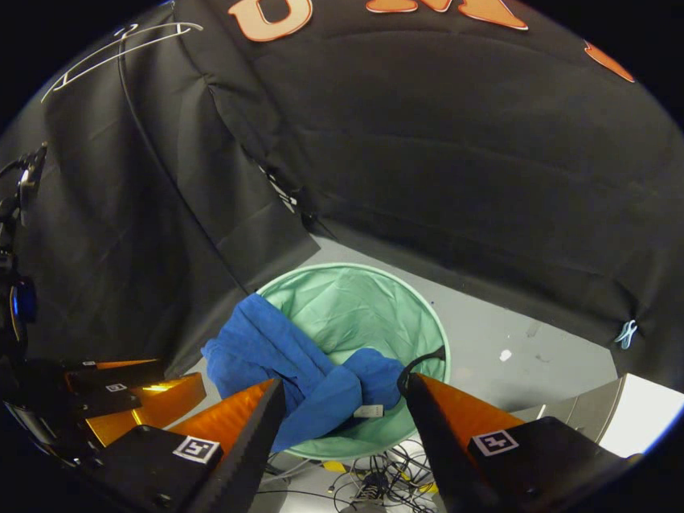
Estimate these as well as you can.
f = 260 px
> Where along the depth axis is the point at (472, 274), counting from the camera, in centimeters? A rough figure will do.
78
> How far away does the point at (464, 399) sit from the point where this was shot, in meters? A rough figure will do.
0.10
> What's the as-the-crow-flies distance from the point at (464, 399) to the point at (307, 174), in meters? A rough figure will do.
0.88
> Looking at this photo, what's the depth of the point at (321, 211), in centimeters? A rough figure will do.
96
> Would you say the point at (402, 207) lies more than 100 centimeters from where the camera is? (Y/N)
N.
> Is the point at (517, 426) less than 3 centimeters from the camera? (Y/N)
N.
